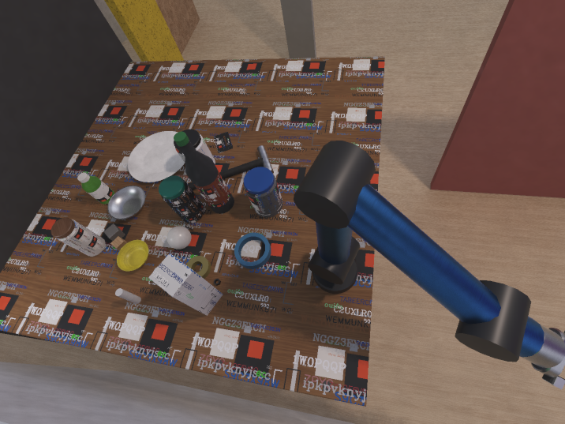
Query: Distance between the jar @ column 77, row 237 and the ball @ column 178, row 237 please
Use mm.
Result: About 276 mm.
Query: Camera-wise, the jar @ column 77, row 237 or the point at column 448, row 49, which is closer?
Result: The jar @ column 77, row 237.
Query: Which is farther out, the point at column 337, row 125 or the point at column 125, row 275?
Result: The point at column 337, row 125.
Query: Guess how far the ball @ column 178, row 237 is from the lens. Use mm.
Result: About 883 mm.
Query: Depth to the point at column 79, row 263, please. Use mm.
Result: About 968 mm.
Query: dist the point at column 448, row 49 to the point at column 218, row 372, in mm?
Result: About 2603 mm.
Query: I'd like the distance from the camera to the point at column 529, row 385. Use mm.
Result: About 1263 mm.
